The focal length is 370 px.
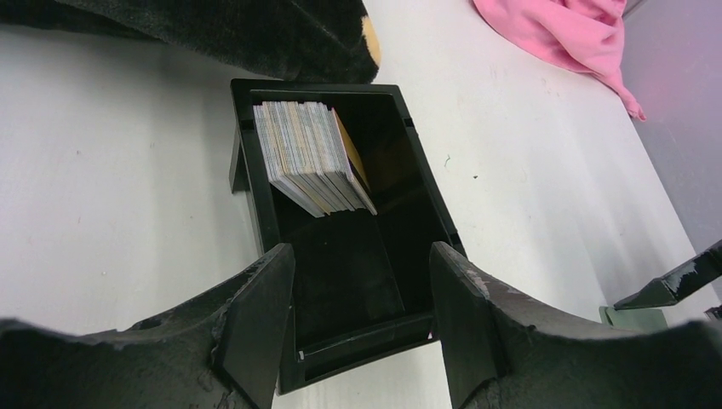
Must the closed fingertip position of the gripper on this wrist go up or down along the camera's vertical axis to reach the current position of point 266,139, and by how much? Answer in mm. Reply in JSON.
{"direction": "up", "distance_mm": 58}

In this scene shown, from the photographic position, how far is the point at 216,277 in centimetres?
24.2

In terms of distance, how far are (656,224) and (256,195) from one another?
508 mm

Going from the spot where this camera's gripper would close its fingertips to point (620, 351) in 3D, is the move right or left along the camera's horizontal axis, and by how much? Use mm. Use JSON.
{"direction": "right", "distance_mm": 31}

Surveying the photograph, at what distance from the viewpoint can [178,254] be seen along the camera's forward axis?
23.9 centimetres

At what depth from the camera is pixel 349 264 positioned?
280 millimetres

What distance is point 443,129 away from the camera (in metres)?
0.390

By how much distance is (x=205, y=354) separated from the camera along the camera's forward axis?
6.6 cm

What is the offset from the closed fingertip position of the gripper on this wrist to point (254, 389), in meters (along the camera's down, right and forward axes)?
(0.029, -0.027, -0.054)

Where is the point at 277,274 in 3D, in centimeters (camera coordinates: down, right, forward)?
(2.2, -2.9, 11.8)

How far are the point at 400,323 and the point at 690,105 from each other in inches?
24.48

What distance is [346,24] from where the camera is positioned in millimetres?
241

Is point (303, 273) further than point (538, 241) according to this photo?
No

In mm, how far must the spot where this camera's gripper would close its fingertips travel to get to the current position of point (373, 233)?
149

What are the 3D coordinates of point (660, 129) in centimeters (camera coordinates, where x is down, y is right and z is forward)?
(-12.4, 47.9, 59.5)

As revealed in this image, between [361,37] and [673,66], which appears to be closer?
[361,37]

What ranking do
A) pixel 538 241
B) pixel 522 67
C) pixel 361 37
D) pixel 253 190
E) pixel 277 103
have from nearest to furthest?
pixel 253 190 < pixel 277 103 < pixel 361 37 < pixel 538 241 < pixel 522 67

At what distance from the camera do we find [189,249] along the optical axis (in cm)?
24.3

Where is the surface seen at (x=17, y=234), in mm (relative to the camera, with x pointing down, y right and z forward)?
(17, -202, 210)

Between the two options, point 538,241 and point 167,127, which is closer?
point 167,127

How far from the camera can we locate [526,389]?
62 mm

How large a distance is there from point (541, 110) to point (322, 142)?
364 mm

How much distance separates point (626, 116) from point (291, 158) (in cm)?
57.2

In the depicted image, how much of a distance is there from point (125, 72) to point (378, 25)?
267mm

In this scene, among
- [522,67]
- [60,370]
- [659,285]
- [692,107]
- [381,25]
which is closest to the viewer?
[60,370]

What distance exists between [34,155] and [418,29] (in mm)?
399

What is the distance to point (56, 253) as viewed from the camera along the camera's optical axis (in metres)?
0.214
